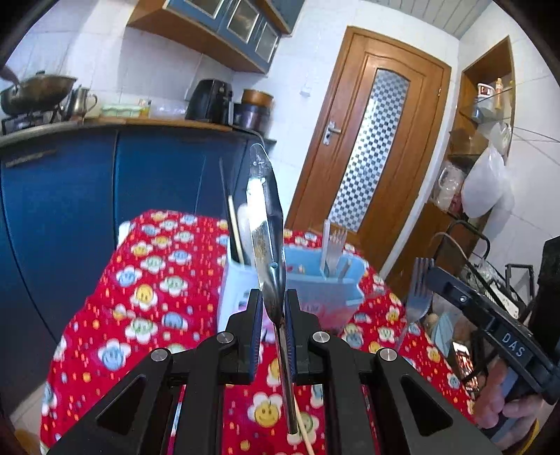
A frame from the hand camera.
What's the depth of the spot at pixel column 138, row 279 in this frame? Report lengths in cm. 27 centimetres.
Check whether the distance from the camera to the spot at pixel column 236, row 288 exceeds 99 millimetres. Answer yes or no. Yes.
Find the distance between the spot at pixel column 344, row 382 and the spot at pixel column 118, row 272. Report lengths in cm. 33 centimetres.
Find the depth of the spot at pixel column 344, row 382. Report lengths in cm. 5 centimetres.
